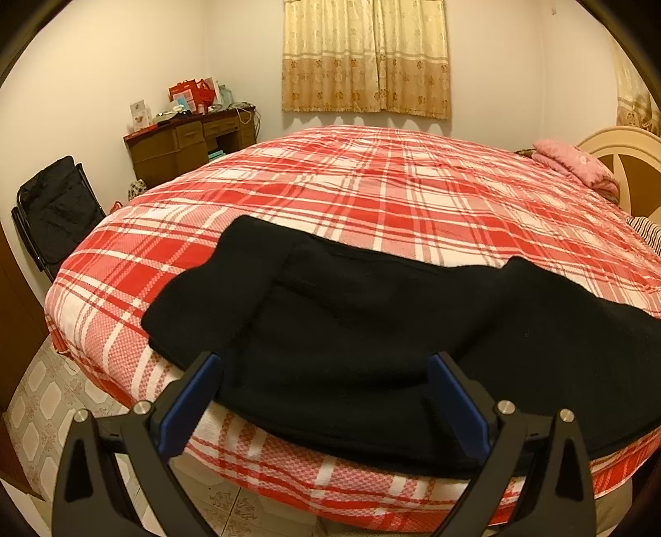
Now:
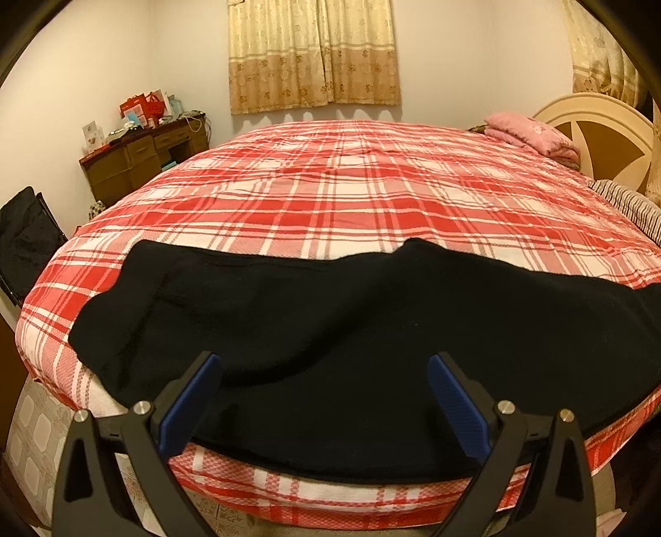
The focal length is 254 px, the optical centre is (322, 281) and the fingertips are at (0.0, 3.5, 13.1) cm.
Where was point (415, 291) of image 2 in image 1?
[528, 305]
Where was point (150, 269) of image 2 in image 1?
[265, 248]
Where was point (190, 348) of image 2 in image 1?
[325, 345]
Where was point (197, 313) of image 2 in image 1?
[332, 306]
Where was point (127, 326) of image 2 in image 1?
[238, 312]
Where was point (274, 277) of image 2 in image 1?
[409, 277]
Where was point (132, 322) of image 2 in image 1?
[245, 308]
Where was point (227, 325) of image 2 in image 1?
[370, 322]
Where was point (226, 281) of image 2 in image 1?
[358, 275]
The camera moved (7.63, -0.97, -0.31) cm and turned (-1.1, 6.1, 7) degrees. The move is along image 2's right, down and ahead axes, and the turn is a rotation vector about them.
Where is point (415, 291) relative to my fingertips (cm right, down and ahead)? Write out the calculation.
Match in image 1: (528, 305)
Lens distortion: too large to triangulate
Depth ≈ 16.3 cm
Right of the camera ≈ 6.2 cm
Down from the camera ≈ 0.7 cm
Offset = (right, down, depth) - fingertips = (6.2, 0.7, 16.3) - (0.0, 3.5, 13.1) = (6.2, -2.8, 3.2) cm
Would closing now pinch that exact spot? no
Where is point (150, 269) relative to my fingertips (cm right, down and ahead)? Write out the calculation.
Match in image 1: (265, 248)
Lens distortion: too large to triangulate
Depth ≈ 17.1 cm
Right of the camera ≈ -14.0 cm
Down from the camera ≈ -1.0 cm
Offset = (right, down, depth) - fingertips = (-14.0, -1.0, 17.1) - (0.0, 3.5, 13.1) = (-14.0, -4.5, 4.0) cm
Would closing now pinch that exact spot? no
